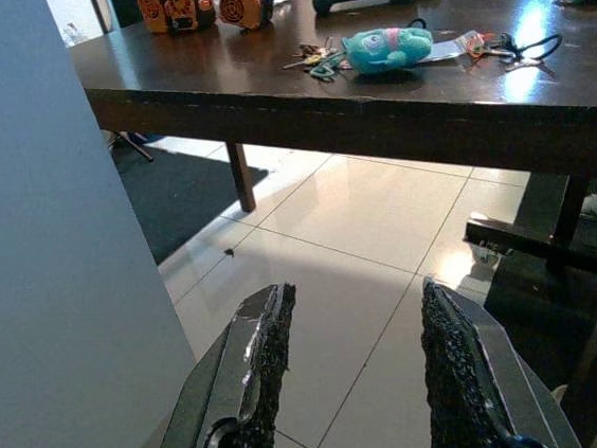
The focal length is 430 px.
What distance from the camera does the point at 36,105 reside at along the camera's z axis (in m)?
0.492

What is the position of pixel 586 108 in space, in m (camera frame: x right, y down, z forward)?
(0.238, -0.095, 0.357)

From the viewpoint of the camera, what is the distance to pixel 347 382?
3.046 ft

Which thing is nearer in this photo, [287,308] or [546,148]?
[287,308]

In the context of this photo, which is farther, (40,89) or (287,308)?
(40,89)

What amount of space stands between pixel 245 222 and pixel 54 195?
0.940 metres

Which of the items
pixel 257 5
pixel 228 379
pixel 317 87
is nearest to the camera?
pixel 228 379

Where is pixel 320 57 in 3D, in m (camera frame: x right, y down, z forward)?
(0.028, -0.219, 0.566)

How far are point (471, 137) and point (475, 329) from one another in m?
0.370

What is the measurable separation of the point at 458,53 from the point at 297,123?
8.11 inches

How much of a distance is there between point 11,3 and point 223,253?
951 mm

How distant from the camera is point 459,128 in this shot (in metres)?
0.415

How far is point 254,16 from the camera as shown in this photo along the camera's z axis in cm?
79.0

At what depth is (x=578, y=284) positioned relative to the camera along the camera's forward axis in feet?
3.299

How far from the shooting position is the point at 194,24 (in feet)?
2.776

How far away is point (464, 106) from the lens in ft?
1.319

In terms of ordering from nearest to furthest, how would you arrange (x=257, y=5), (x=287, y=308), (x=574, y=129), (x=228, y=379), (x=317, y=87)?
(x=228, y=379) < (x=287, y=308) < (x=574, y=129) < (x=317, y=87) < (x=257, y=5)

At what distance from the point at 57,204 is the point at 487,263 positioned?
1.002 metres

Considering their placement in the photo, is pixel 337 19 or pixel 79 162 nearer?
pixel 79 162

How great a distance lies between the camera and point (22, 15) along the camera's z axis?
1.512 ft

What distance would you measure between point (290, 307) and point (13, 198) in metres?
0.504

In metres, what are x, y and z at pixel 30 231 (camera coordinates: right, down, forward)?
(-0.327, 0.009, 0.514)

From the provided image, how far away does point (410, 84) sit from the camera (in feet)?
1.496
